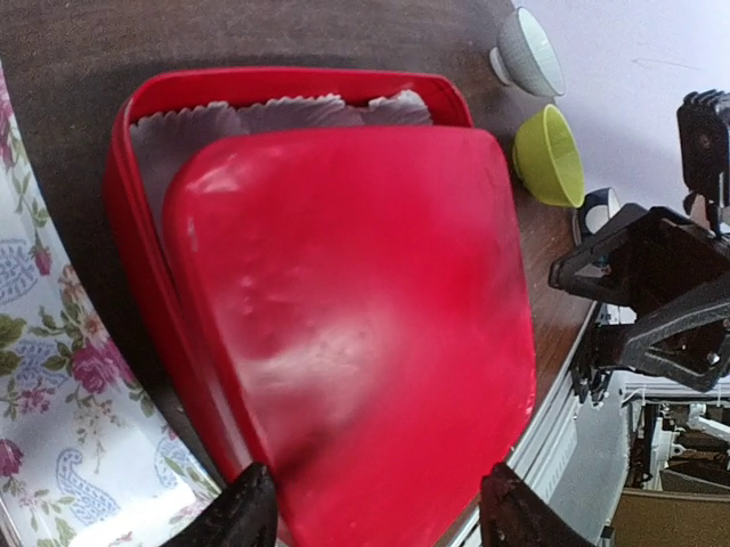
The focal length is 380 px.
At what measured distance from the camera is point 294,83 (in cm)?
14.4

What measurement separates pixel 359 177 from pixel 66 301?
4.52 inches

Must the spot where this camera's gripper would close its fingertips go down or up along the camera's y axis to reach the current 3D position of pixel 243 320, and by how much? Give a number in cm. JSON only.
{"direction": "up", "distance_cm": 4.4}

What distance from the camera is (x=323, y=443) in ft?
0.357

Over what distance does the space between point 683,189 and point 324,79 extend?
0.643m

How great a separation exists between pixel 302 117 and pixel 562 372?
40.7 cm

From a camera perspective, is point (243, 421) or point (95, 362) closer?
point (243, 421)

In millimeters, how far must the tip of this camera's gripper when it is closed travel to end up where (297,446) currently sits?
26

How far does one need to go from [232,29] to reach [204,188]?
14.5 cm

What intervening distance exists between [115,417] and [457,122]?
22.9 cm

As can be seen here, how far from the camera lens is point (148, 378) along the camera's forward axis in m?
0.134

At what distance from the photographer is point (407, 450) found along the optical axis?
0.136 meters

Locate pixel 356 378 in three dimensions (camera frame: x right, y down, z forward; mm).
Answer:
(-6, 30, 119)

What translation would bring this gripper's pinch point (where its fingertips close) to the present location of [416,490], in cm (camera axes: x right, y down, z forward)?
(1.6, 3.1, 4.7)

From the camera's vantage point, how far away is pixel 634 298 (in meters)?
0.211

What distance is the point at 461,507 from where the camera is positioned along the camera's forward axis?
0.166 m

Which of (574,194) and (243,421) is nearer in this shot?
(243,421)

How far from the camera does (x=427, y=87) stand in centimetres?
19.9

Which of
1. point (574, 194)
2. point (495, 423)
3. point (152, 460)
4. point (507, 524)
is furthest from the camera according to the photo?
point (574, 194)

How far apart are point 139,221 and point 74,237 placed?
0.185 feet

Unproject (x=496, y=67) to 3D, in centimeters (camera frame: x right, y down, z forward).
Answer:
(13.6, -24.4, 37.1)

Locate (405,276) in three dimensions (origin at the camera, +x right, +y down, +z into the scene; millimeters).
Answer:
(11, -3, 136)

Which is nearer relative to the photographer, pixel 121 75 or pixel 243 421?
pixel 243 421

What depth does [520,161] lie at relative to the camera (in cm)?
35.9

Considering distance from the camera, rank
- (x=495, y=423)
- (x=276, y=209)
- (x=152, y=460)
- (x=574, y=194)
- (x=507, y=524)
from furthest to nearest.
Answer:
(x=574, y=194)
(x=495, y=423)
(x=152, y=460)
(x=276, y=209)
(x=507, y=524)

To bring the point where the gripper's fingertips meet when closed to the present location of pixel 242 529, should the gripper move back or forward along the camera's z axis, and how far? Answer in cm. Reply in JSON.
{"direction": "back", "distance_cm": 2.5}

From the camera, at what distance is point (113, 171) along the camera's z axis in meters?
0.098
